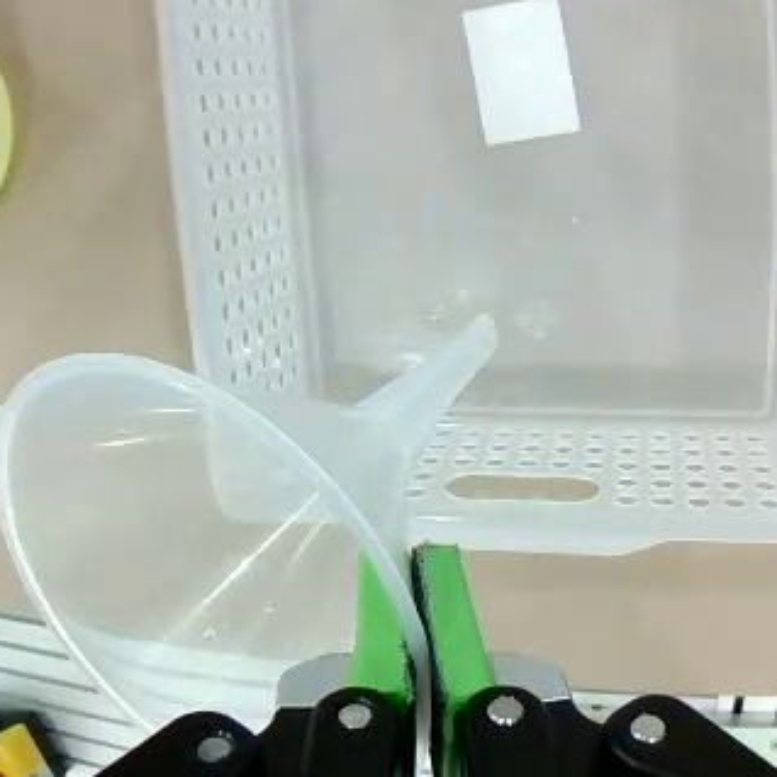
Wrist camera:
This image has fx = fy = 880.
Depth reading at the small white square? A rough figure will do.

31 cm

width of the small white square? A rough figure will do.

4 cm

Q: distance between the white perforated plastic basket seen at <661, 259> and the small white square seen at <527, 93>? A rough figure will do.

8 cm

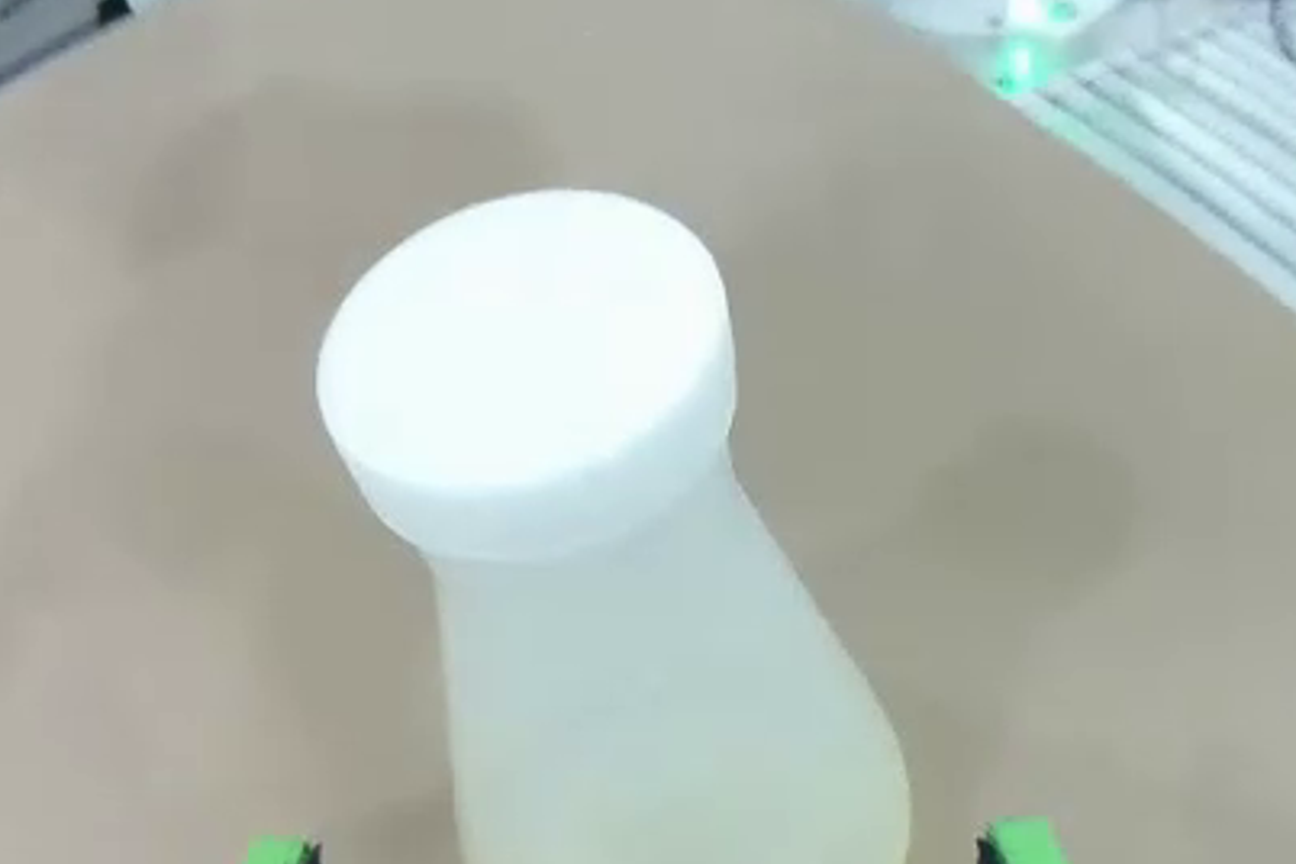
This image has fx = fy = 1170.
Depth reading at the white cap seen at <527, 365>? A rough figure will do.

13 cm

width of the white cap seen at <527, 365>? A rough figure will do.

5 cm

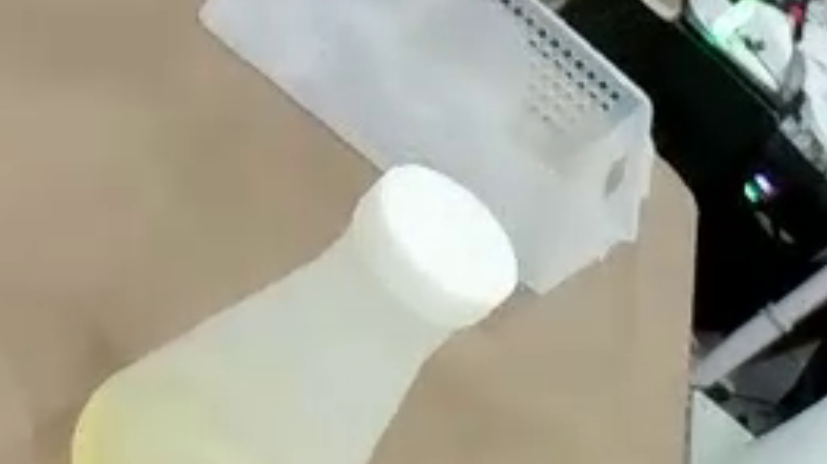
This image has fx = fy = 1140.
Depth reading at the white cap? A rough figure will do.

33 cm

